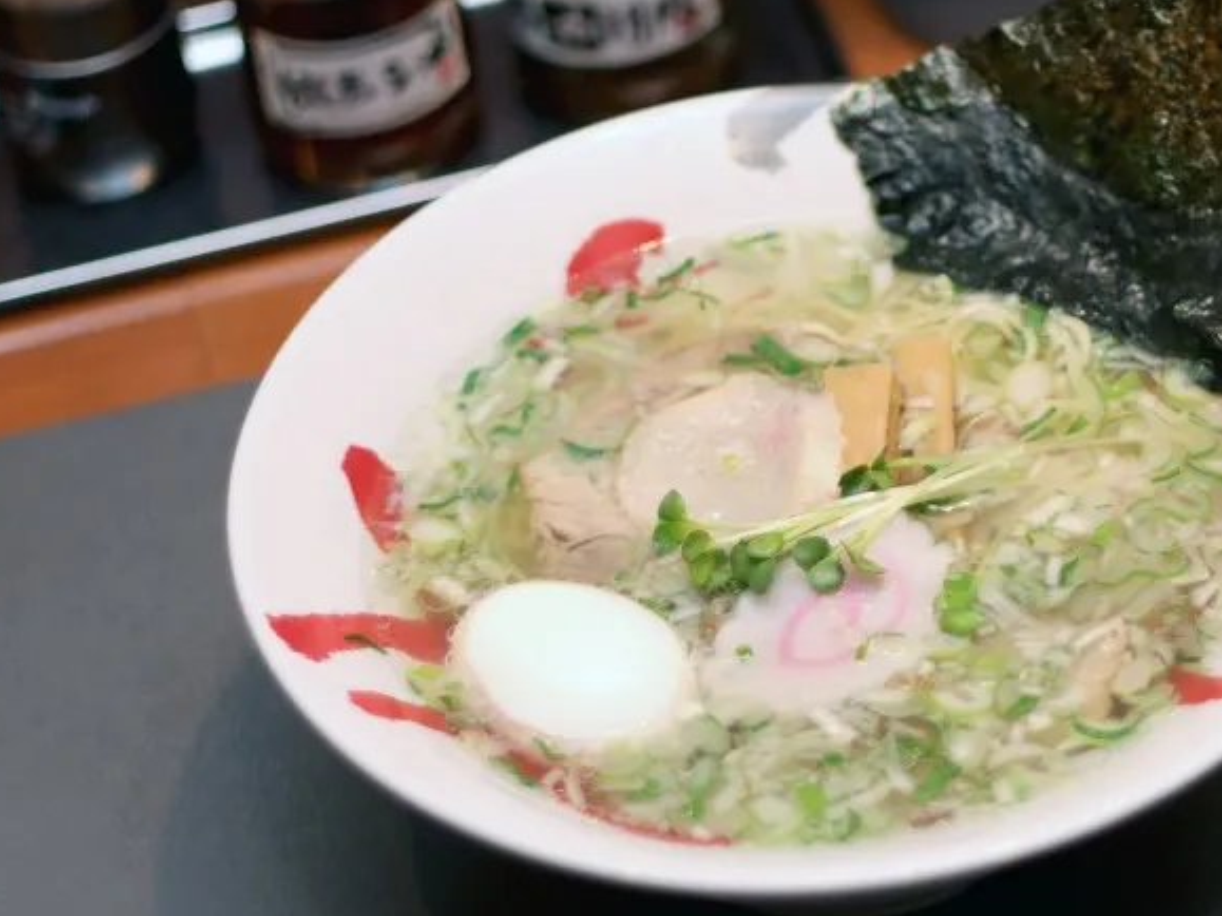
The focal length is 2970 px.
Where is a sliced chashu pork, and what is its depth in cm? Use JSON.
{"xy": [735, 454], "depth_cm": 60.9}
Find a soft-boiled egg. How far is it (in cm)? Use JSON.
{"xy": [573, 665], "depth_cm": 55.5}
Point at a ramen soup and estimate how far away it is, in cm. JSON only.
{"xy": [817, 541], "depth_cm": 57.2}
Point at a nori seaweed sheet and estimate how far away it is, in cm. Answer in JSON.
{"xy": [1102, 167], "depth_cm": 63.2}
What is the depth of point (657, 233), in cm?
65.8
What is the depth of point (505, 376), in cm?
63.5
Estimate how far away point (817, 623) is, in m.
0.57
